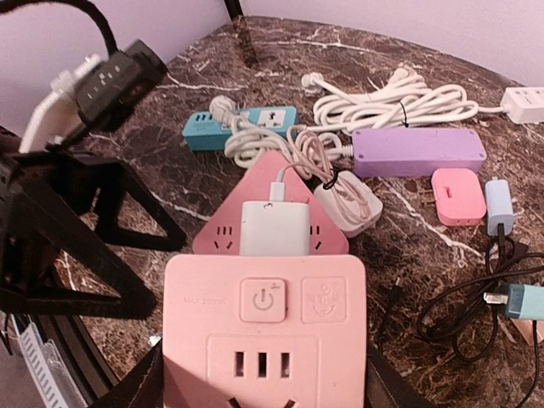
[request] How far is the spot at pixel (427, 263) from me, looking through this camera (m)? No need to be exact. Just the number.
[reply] 0.25
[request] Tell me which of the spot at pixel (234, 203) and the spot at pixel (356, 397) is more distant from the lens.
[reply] spot at pixel (234, 203)
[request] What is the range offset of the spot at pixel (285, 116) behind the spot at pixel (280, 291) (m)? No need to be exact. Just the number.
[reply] 0.28
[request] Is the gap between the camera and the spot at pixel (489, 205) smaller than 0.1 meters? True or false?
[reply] False
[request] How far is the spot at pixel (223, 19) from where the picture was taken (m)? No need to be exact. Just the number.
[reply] 0.72
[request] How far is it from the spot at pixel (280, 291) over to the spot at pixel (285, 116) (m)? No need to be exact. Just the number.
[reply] 0.31
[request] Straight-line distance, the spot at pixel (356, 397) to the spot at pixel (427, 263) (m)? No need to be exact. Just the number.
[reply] 0.22
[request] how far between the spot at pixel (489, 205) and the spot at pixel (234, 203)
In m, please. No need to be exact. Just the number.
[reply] 0.26
